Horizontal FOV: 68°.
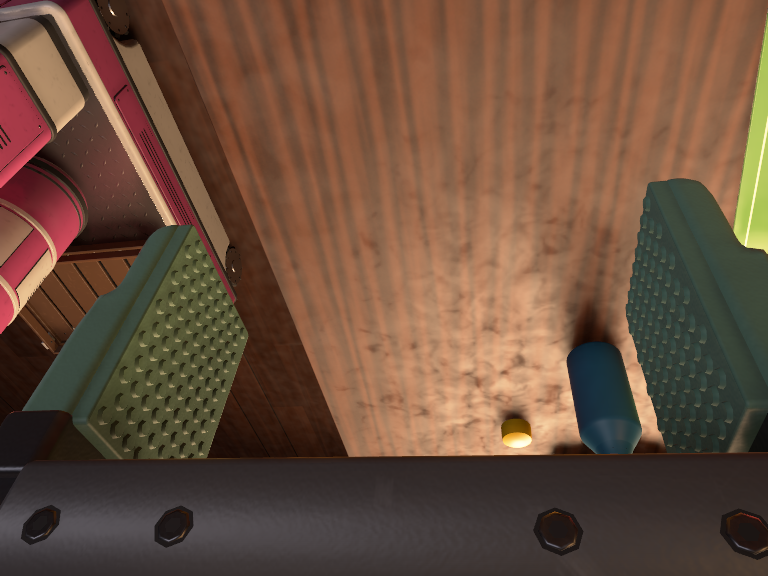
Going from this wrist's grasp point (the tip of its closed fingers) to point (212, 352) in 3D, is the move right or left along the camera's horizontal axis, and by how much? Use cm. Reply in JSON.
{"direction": "left", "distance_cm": 4.7}

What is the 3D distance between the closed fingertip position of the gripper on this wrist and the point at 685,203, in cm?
5.6

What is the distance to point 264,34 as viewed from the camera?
0.486m

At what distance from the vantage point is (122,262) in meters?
1.402

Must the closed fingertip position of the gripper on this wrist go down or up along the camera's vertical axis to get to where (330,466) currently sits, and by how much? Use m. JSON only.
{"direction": "down", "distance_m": 0.026}

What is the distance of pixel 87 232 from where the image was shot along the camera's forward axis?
4.475 ft

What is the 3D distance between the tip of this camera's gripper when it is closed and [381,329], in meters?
0.605

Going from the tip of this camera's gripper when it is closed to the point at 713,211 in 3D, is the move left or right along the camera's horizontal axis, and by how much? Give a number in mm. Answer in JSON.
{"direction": "right", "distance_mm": 50}

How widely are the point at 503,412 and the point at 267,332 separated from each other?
125.3cm

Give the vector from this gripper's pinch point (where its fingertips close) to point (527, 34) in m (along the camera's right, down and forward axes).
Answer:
(0.111, -0.205, 0.336)

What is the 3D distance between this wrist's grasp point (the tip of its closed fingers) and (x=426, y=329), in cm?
59.9

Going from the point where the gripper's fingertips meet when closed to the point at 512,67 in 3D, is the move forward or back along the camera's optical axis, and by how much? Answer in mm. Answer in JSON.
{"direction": "forward", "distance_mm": 355}

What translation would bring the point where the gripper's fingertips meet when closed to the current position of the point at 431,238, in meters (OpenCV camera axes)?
(0.045, -0.050, 0.492)

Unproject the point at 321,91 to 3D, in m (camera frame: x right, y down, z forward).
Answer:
(-0.057, -0.179, 0.517)

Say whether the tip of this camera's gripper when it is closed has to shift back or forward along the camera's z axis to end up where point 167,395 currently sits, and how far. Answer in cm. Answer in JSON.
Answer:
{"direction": "back", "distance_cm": 1.9}

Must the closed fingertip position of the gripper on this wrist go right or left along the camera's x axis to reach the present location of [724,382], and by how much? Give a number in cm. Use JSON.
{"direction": "right", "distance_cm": 4.0}

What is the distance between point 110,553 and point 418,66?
487mm

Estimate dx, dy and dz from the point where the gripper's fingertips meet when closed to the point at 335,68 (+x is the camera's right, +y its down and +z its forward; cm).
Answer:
(-5.0, -19.0, 37.0)

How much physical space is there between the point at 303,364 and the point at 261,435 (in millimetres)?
558

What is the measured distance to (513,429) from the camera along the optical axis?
831 mm
